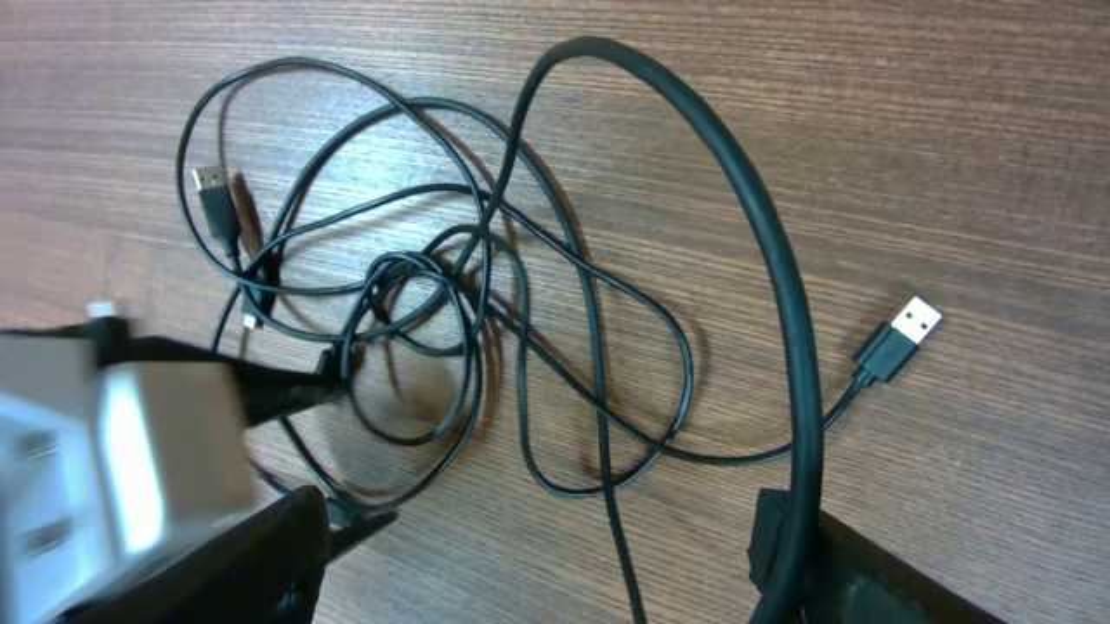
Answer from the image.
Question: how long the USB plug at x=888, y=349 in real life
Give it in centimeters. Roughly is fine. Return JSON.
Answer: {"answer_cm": 4}

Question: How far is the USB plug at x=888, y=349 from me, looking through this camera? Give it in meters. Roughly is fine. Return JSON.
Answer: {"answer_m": 0.19}

